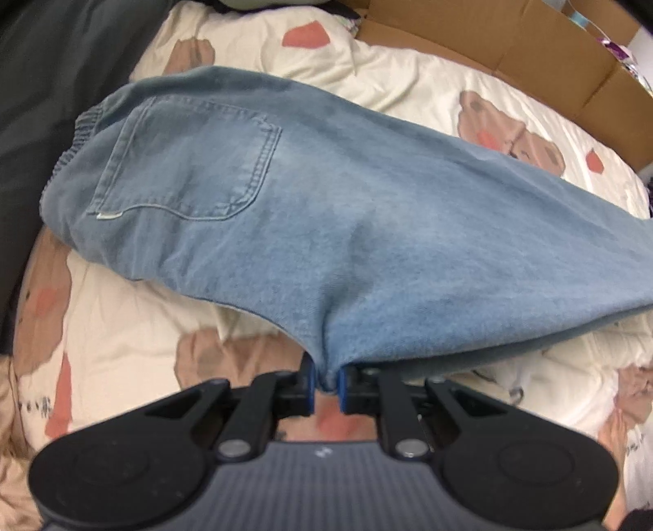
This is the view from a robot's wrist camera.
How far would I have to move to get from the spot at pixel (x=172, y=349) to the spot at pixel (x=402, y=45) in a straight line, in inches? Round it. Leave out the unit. 25
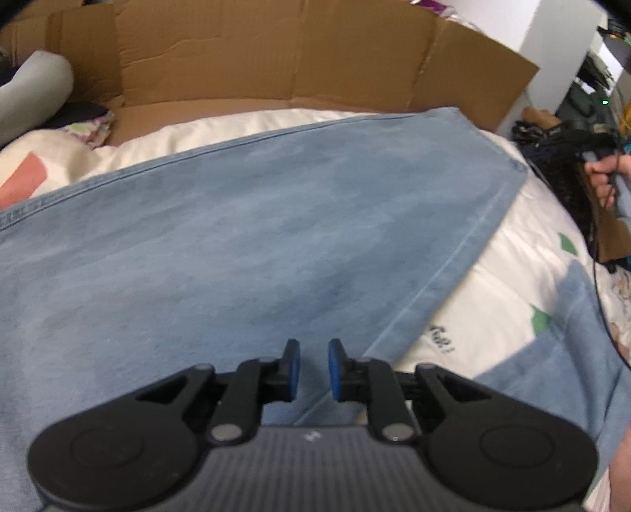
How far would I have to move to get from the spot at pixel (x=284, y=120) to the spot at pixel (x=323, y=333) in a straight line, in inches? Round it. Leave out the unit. 11
